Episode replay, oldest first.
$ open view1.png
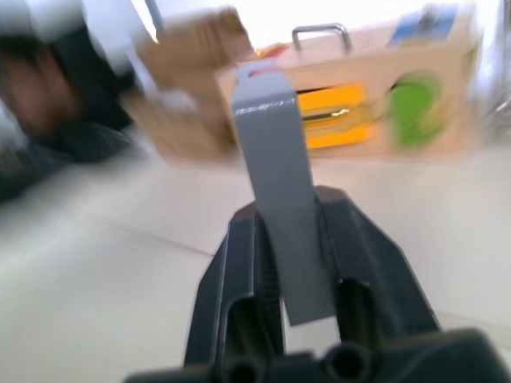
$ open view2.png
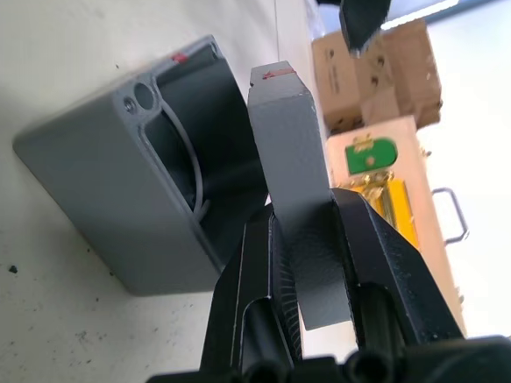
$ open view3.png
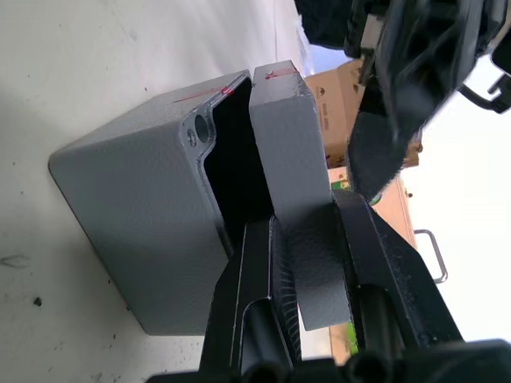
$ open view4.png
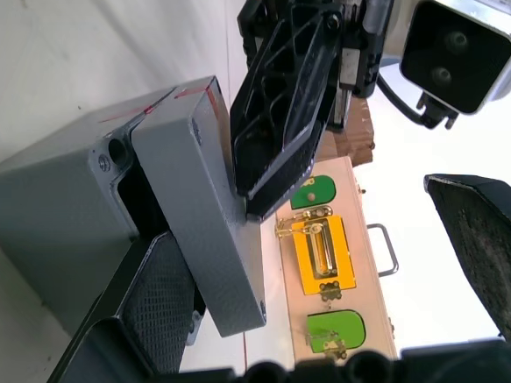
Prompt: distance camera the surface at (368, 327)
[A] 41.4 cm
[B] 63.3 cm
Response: [A]

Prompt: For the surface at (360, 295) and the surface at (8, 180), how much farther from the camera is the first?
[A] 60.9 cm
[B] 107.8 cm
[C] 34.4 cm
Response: [C]

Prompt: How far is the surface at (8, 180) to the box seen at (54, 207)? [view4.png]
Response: 1.2 cm.

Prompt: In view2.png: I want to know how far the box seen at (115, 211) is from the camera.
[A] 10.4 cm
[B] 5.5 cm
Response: [A]

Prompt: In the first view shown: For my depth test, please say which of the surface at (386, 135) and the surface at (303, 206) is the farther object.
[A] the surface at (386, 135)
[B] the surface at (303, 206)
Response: [A]

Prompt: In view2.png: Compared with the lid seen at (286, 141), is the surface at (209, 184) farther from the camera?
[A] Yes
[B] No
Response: [A]

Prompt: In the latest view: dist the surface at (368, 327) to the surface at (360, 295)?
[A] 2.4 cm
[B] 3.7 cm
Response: [B]

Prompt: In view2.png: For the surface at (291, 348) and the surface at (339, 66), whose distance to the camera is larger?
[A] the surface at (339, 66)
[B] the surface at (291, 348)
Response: [A]

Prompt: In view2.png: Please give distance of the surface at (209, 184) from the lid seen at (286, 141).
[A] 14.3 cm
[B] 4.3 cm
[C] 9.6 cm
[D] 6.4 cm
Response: [C]

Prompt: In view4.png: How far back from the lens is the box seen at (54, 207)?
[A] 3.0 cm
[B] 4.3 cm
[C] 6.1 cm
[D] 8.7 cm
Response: [D]

